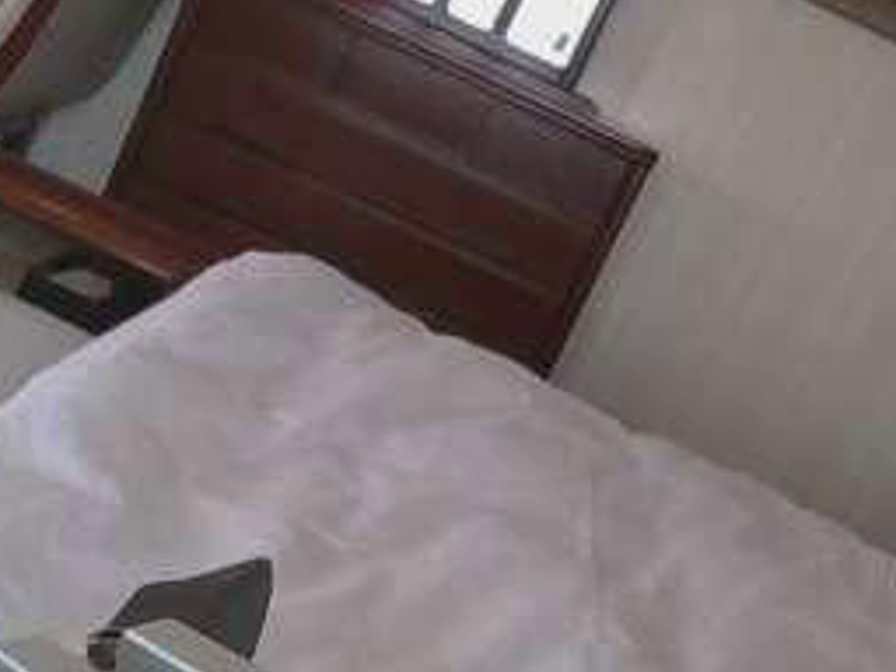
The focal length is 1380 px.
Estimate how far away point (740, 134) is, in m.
3.71
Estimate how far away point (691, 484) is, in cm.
166.6
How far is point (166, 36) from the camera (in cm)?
328.7
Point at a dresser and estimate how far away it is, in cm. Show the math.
Position in the image: (316, 120)
Endpoints: (163, 59), (609, 244)
Apparent span = √((609 - 163)² + (244 - 59)²) = 483 px
True span ≈ 115.0 cm
Depth = focal length × true span / apparent span = 1380 × 115.0 / 483 = 328.6 cm
